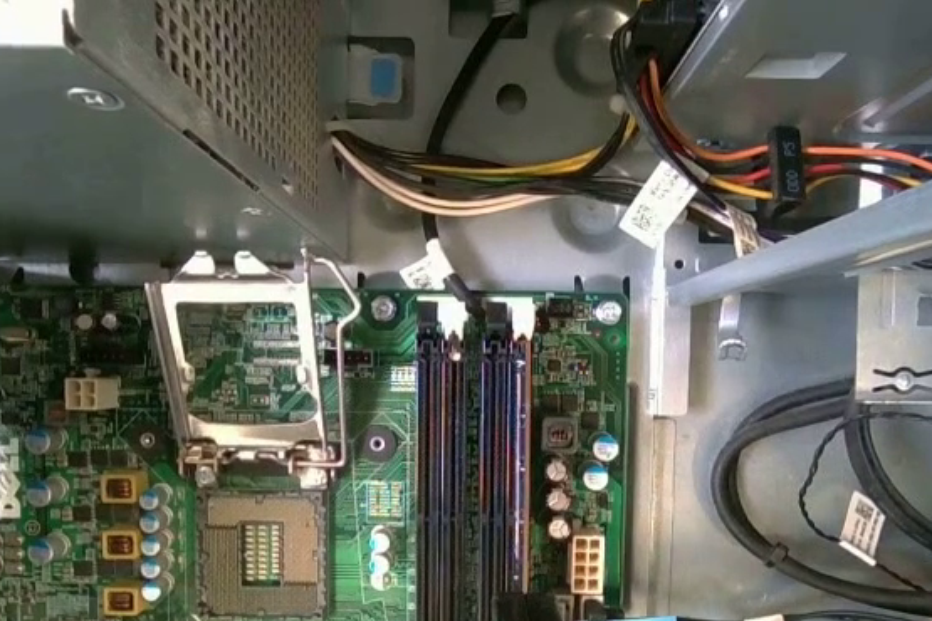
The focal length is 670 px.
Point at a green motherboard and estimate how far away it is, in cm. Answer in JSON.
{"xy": [133, 606], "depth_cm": 21.3}
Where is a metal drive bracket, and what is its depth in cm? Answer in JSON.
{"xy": [298, 443], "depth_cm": 20.9}
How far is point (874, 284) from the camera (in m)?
0.17
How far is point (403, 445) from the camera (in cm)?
21.6
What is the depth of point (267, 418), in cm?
21.4
